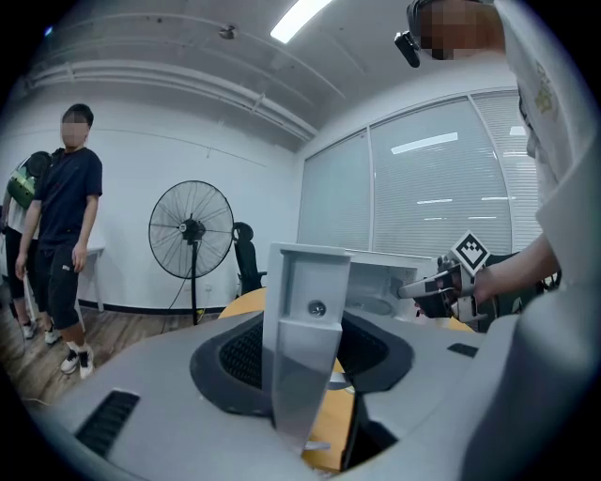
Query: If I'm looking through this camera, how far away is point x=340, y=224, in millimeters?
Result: The camera is 1428 mm from point x=340, y=224.
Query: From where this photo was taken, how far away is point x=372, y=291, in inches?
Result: I'd say 22.3 in.
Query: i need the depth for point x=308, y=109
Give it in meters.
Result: Estimated at 1.966 m.
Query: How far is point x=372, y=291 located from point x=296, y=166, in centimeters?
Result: It comes to 218.1 cm.
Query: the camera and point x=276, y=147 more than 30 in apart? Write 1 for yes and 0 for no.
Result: 1
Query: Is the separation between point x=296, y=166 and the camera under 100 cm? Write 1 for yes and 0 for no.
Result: 0
